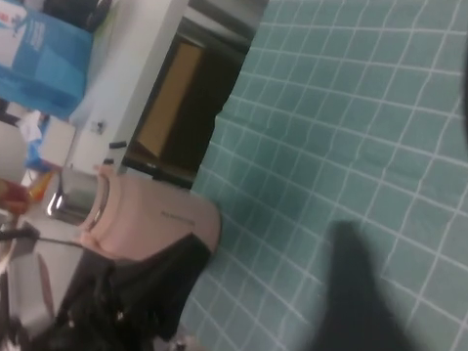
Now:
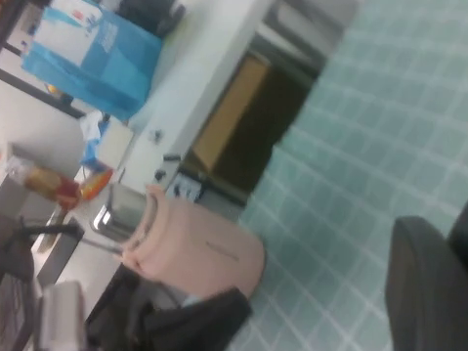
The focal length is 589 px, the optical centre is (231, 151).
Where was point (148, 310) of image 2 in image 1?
[111, 270]
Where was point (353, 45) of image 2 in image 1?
[278, 10]
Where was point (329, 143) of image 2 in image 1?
[268, 104]
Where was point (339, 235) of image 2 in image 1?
[287, 185]
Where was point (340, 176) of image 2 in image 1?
[281, 132]
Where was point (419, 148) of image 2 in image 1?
[349, 93]
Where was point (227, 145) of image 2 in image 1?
[171, 132]
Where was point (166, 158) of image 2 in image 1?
[112, 147]
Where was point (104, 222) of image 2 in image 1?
[57, 207]
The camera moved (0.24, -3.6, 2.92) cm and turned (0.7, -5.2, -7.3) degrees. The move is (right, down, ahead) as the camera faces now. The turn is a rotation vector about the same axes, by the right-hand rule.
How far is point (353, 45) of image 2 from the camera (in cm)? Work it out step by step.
In image 1: (278, 10)
Lens distortion: small
Corrected for the turn = (278, 10) rotated by (-0.7, 5.2, 7.3) degrees = (349, 26)
Parallax in y = 26 - 45 = -19 px
Pixels from centre = 26 - 151 = -125 px
Depth = (focal length · move down - pixels from centre · move ahead) / parallax = (589 · (-3.6) - (-125) · 2.92) / (-19) = (-2120.4 - (-365)) / (-19) = -1755.4 / (-19) = 92.4 cm
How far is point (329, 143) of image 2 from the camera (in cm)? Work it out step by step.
In image 1: (268, 104)
Lens distortion: small
Corrected for the turn = (268, 104) rotated by (-0.7, 5.2, 7.3) degrees = (327, 119)
Parallax in y = 119 - 143 = -24 px
Pixels from centre = 119 - 151 = -32 px
Depth = (focal length · move down - pixels from centre · move ahead) / parallax = (589 · (-3.6) - (-32) · 2.92) / (-24) = (-2120.4 - (-93.44)) / (-24) = -2026.96 / (-24) = 84.5 cm
